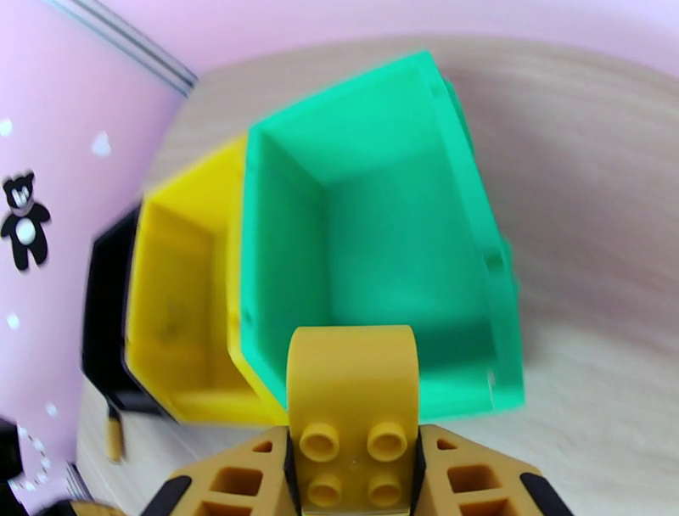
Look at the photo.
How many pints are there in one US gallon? Eight pints
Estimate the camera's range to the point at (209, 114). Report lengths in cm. 39.5
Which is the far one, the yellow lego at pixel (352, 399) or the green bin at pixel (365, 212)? green bin
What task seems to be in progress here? Placing a toy brick into a bin
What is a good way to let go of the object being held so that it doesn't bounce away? Lower it first, then open the gripper gently
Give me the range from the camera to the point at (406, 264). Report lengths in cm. 21.6
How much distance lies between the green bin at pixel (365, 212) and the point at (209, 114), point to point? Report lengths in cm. 29.1
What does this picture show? A gripper holds a yellow toy brick above a green bin, with a yellow bin and a black bin beside it on a wood-patterned surface.
